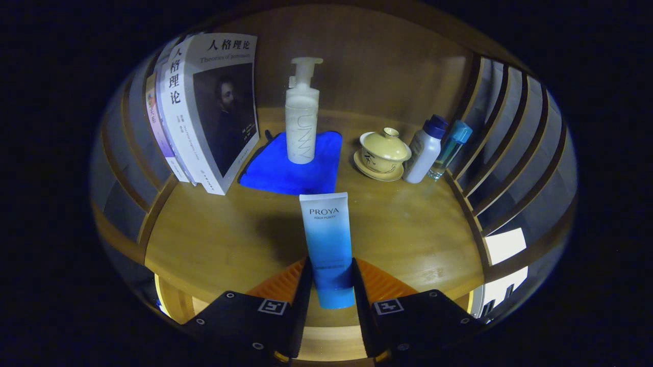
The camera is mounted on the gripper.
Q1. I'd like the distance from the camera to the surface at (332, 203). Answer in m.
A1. 0.118 m

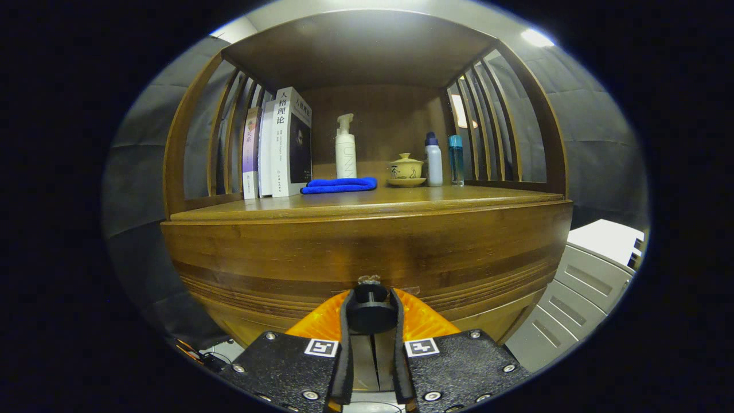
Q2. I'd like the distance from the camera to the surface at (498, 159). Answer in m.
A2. 0.293 m

